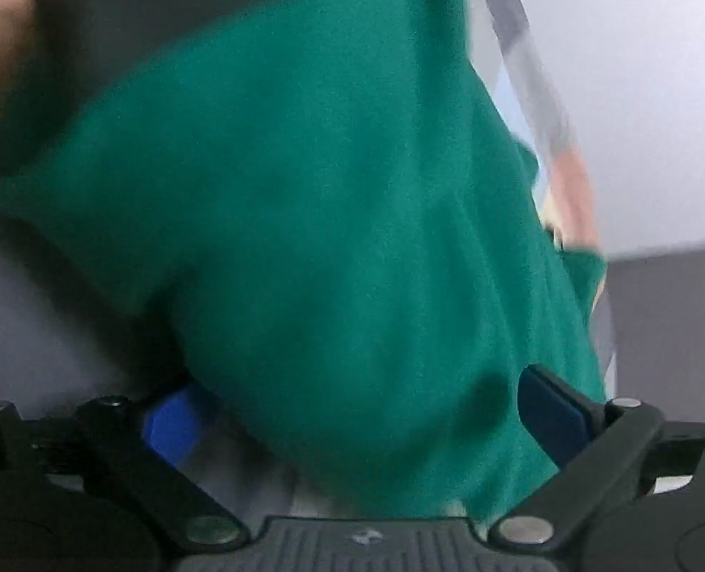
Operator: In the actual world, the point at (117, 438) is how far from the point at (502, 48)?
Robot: About 55.9 cm
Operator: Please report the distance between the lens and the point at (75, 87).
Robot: About 8.1 cm
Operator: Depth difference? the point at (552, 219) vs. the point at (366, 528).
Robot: About 54.7 cm
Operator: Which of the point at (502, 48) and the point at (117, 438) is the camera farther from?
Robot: The point at (502, 48)
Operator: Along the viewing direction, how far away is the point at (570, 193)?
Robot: About 67.6 cm
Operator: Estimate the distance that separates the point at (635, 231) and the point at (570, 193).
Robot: About 132.0 cm
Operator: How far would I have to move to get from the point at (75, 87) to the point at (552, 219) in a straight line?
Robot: About 60.7 cm
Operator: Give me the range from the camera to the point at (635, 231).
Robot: About 175.8 cm
